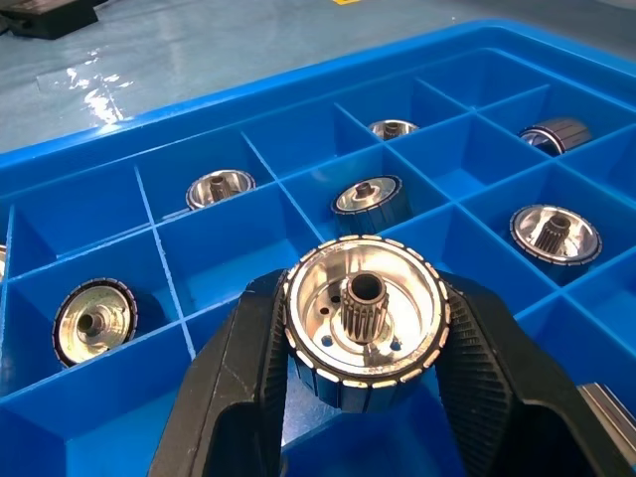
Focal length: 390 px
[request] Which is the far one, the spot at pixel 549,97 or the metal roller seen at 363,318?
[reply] The spot at pixel 549,97 is the farther one.
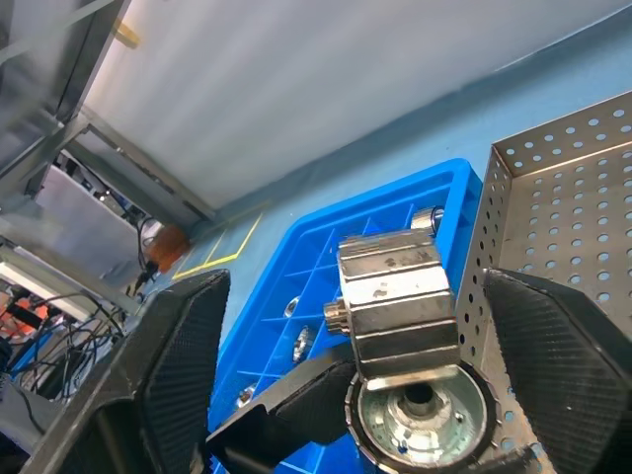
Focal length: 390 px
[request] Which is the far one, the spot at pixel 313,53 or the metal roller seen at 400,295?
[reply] The spot at pixel 313,53 is the farther one.
